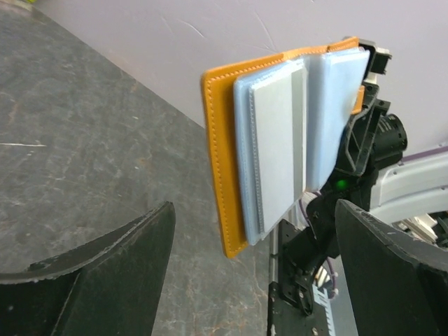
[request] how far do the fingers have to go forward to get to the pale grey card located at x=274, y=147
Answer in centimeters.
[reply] Still 3.3 cm.
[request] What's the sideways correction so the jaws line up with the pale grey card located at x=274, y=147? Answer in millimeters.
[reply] Close to 11 mm right.
